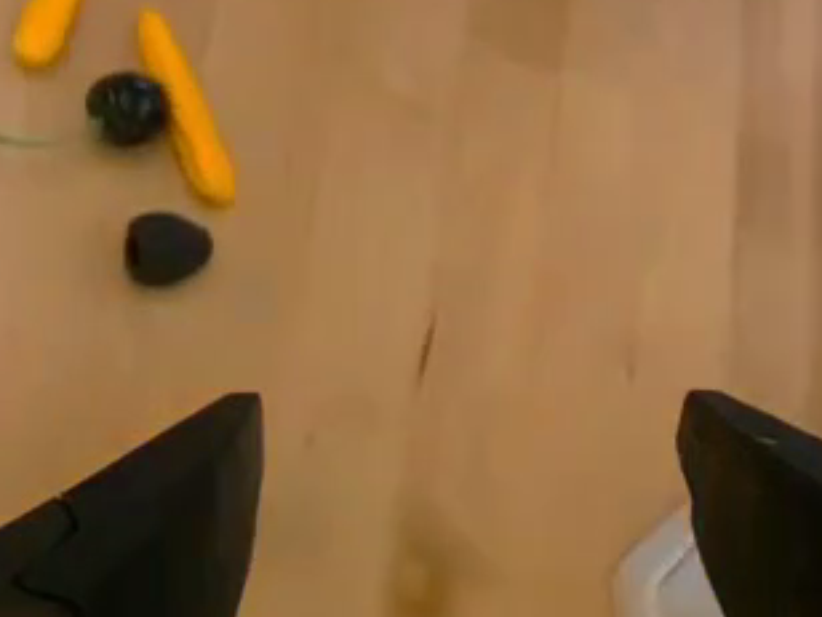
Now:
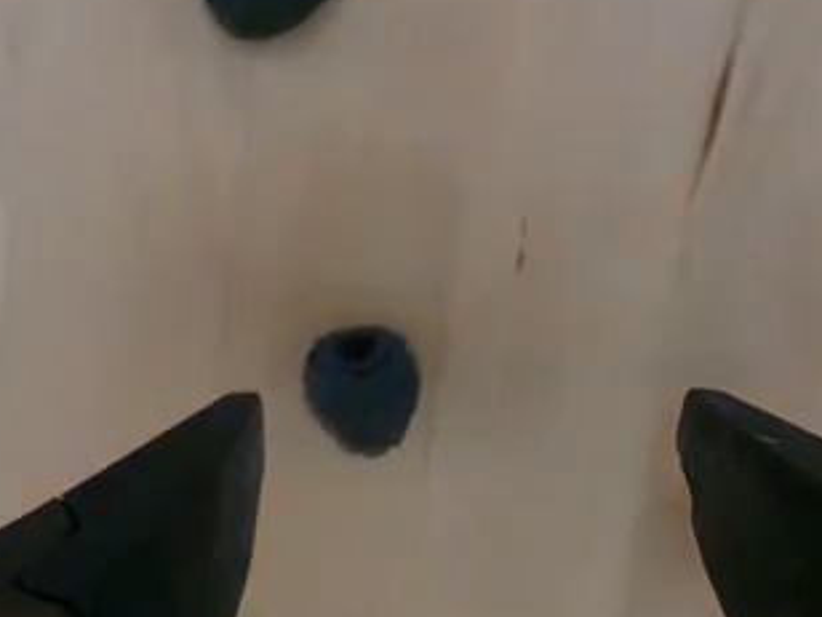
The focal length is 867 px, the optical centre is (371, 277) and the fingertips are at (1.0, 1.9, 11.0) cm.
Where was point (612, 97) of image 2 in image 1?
[366, 340]
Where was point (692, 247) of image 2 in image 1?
[414, 437]
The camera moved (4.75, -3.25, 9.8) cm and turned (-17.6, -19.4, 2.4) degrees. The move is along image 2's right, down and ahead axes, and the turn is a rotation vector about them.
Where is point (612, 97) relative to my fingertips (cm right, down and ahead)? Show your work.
Same point in image 1: (366, 340)
Lens distortion: small
Without the rotation = (366, 340) rotated by (17.6, 19.4, -2.4) degrees = (674, 56)
Shift in x = 674 - 612 = 62 px
Pixels from centre = 674 - 371 = 303 px
Depth = (focal length * move right - pixels from centre * move ahead) / shift = (867 * 4.75 - 303 * 9.8) / 62 = (4118.25 - 2969.4) / 62 = 1148.85 / 62 = 18.5 cm
Right of the camera = (x - centre x) * depth / focal length = (612 - 371) * 18.5 / 867 = 5.1 cm
Down from the camera = (y - centre y) * depth / focal length = (97 - 277) * 18.5 / 867 = -3.8 cm
From the fingertips = (right, down, depth) - fingertips = (5.1, -3.8, 18.5) - (1.0, 1.9, 11.0) = (4.1, -5.7, 7.5) cm
Between the fingers? no
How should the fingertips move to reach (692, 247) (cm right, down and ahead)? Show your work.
Same point in image 1: (414, 437)
Lens distortion: small
Without the rotation = (414, 437) rotated by (17.6, 19.4, -2.4) degrees = (728, 159)
Shift in y = 159 - 247 = -88 px
Pixels from centre = 159 - 277 = -118 px
Depth = (focal length * move down - pixels from centre * move ahead) / shift = (867 * (-3.25) - (-118) * 9.8) / (-88) = (-2817.75 - (-1156.4)) / (-88) = -1661.35 / (-88) = 18.9 cm
Right of the camera = (x - centre x) * depth / focal length = (692 - 371) * 18.9 / 867 = 7.0 cm
Down from the camera = (y - centre y) * depth / focal length = (247 - 277) * 18.9 / 867 = -0.7 cm
From the fingertips = (right, down, depth) - fingertips = (7.0, -0.7, 18.9) - (1.0, 1.9, 11.0) = (6.0, -2.6, 7.9) cm
Between the fingers? no
